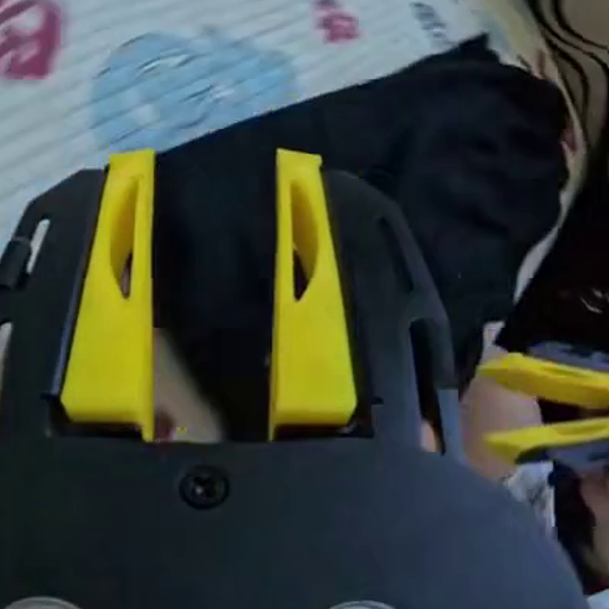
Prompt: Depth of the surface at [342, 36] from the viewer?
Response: Close to 35.2 centimetres.

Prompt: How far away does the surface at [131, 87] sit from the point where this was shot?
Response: 23.8 centimetres from the camera.

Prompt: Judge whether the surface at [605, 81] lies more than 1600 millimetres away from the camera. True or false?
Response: False

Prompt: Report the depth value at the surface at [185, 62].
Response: Maybe 25.9 centimetres.

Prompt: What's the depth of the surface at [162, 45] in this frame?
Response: I'd say 24.7 centimetres.

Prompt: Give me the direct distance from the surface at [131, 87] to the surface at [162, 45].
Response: Around 4.2 centimetres, point to point.

